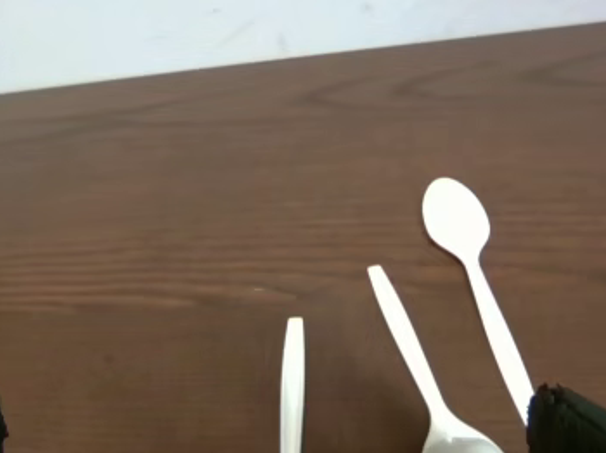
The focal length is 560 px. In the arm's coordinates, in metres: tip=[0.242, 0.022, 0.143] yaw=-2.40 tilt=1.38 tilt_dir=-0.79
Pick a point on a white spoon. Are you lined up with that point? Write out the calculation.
White spoon: at (456, 220)
Spot straight below the gripper: below the picture
Gap right in the picture ≈ 0.101 m
Gap up in the picture ≈ 0.223 m
Picture right, in the arm's axes = (cos(yaw), sin(yaw)) = (cos(-2.40), sin(-2.40)) = (-0.737, -0.675)
Picture up, in the arm's axes = (-sin(yaw), cos(yaw)) = (0.675, -0.737)
Move = gap right × picture right + gap up × picture up = 0.101 × (-0.737, -0.675) + 0.223 × (0.675, -0.737) = (0.076, -0.233) m
New position = tip + move = (0.242, 0.022) + (0.076, -0.233) = (0.318, -0.211) m
Distance to move = √(0.076² + (-0.233)²) = 0.245 m
Lined up (within 0.02 m)? 0.245 ≥ 0.02, so no
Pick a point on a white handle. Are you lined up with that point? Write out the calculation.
White handle: at (506, 355)
Spot straight below the gripper: below the picture
Gap right in the picture ≈ 0.100 m
Gap up in the picture ≈ 0.124 m
Picture right, in the arm's axes = (cos(yaw), sin(yaw)) = (cos(-2.40), sin(-2.40)) = (-0.737, -0.675)
Picture up, in the arm's axes = (-sin(yaw), cos(yaw)) = (0.675, -0.737)
Move = gap right × picture right + gap up × picture up = 0.100 × (-0.737, -0.675) + 0.124 × (0.675, -0.737) = (0.010, -0.159) m
New position = tip + move = (0.242, 0.022) + (0.010, -0.159) = (0.252, -0.137) m
Distance to move = √(0.010² + (-0.159)²) = 0.159 m
Lined up (within 0.02 m)? 0.159 ≥ 0.02, so no
